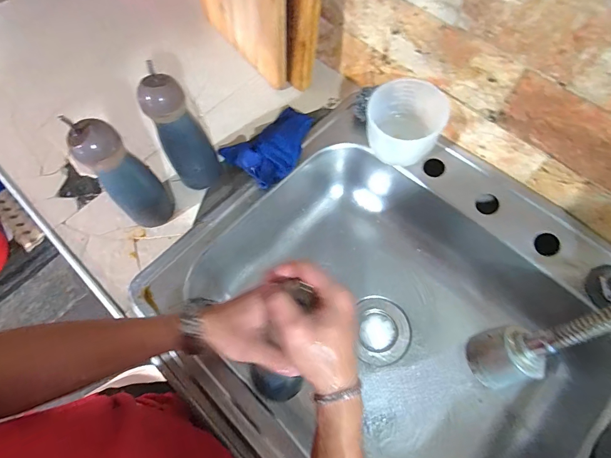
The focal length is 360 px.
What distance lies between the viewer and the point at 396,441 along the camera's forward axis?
0.552m

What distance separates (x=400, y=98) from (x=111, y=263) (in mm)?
539

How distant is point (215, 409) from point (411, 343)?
0.342 metres

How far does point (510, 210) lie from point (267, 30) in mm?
503

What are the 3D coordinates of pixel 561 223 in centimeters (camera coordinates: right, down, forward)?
(38.7, -0.9, 54.1)

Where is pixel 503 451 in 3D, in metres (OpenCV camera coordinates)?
(0.284, 0.320, 0.516)

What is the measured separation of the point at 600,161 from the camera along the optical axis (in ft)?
1.502

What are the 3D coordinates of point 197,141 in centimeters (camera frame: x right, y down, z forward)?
(-18.5, -15.0, 61.5)

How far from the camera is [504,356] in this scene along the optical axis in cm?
30.7

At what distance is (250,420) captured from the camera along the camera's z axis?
45.4 cm

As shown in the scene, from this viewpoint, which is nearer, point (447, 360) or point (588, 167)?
point (588, 167)

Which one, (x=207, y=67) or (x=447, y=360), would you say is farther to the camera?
(x=207, y=67)

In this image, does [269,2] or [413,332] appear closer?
[269,2]

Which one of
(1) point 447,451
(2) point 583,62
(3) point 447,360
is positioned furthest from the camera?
(3) point 447,360

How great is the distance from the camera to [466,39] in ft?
1.563

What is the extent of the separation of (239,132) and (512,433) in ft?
2.137

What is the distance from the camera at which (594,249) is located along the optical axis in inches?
20.72

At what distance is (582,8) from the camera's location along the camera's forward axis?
0.362 meters

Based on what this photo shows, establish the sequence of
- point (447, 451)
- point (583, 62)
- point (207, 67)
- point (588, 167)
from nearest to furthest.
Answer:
point (583, 62) < point (588, 167) < point (447, 451) < point (207, 67)

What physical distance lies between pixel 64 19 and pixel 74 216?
0.571 m

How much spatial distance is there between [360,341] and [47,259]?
1.312 metres

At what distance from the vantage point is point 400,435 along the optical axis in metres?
0.555

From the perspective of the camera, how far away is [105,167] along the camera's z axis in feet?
1.456
